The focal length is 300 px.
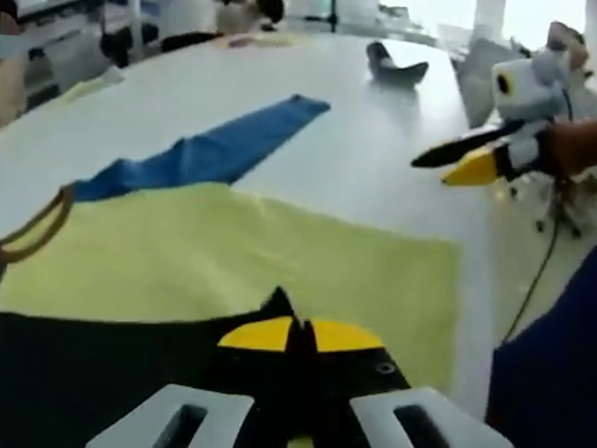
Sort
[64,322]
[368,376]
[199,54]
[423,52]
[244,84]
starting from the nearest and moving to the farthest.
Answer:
[368,376], [64,322], [244,84], [199,54], [423,52]

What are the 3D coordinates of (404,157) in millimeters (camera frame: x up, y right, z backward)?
(87, 143, -375)

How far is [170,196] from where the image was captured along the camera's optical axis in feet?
0.973

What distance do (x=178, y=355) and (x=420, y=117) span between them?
522 millimetres

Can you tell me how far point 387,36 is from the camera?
2.619 meters

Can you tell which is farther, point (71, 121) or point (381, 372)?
point (71, 121)

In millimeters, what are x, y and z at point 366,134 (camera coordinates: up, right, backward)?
(135, 104, -428)

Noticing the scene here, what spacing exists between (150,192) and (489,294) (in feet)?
1.151

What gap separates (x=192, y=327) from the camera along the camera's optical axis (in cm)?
19.2

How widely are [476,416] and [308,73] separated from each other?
2.579 feet

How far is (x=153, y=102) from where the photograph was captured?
1.832 ft

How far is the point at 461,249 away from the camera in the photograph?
249mm

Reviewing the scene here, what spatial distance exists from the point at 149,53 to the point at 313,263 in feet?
8.499

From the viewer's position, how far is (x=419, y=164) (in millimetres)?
330

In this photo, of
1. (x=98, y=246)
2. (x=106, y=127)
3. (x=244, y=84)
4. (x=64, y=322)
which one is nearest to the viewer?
(x=64, y=322)

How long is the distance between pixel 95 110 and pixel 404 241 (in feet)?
2.336

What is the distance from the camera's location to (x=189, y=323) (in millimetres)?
194

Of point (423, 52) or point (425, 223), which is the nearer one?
point (425, 223)

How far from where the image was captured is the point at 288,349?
3.53 inches

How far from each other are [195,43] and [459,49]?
3.463 m

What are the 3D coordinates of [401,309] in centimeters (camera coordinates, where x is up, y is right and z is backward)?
(-6.5, 7.6, -20.5)

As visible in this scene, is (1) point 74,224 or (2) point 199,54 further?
(2) point 199,54

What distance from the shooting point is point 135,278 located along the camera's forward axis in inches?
8.61
